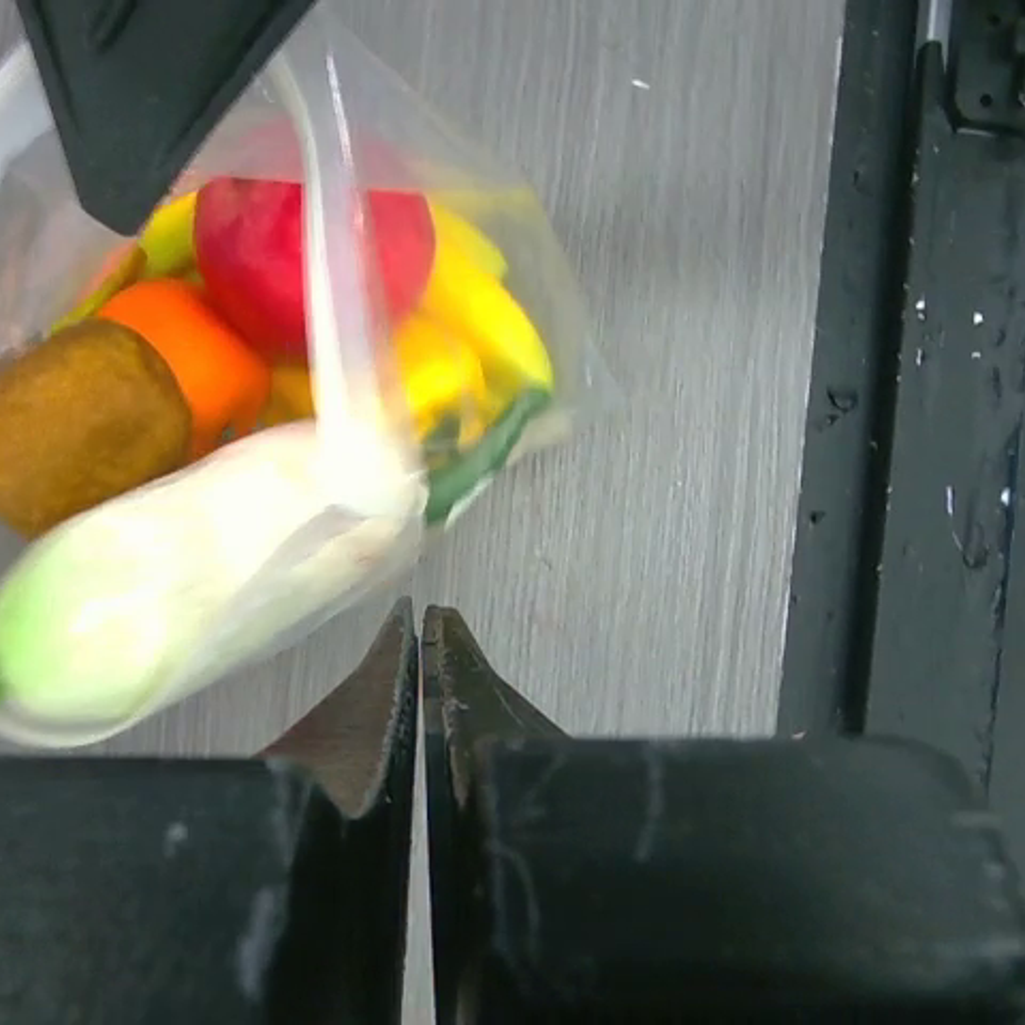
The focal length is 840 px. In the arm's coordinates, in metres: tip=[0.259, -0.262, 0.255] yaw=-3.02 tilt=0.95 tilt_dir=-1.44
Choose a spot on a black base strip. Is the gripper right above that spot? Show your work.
Black base strip: at (957, 428)
Going straight down, the gripper lands at: (437, 594)
Error right in the picture ≈ 0.248 m
Error up in the picture ≈ 0.078 m
Picture right, in the arm's axes = (cos(yaw), sin(yaw)) = (cos(-3.02), sin(-3.02)) = (-0.993, -0.121)
Picture up, in the arm's axes = (-sin(yaw), cos(yaw)) = (0.121, -0.993)
Move = error right · picture right + error up · picture up = 0.248 · (-0.993, -0.121) + 0.078 · (0.121, -0.993) = (-0.237, -0.107) m
Target = tip + move = (0.259, -0.262) + (-0.237, -0.107) = (0.022, -0.369) m
Distance to move = √((-0.237)² + (-0.107)²) = 0.260 m
Lined up (within 0.02 m)? 0.260 ≥ 0.02, so no
